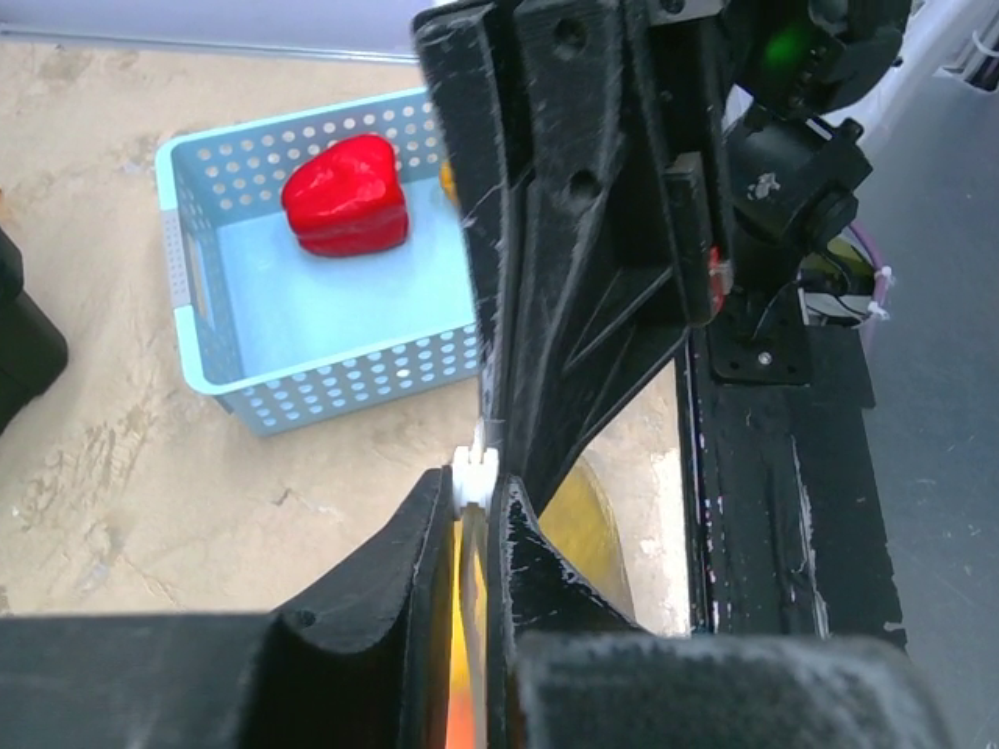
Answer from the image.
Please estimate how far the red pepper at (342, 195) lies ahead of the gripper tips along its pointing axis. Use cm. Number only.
33.1

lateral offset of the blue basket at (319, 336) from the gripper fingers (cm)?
left by 12.9

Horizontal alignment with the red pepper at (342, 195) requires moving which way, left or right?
left

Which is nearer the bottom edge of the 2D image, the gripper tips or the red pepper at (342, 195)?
the gripper tips

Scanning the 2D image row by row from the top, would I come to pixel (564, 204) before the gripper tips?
yes

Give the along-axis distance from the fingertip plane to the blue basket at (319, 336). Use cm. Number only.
26.3

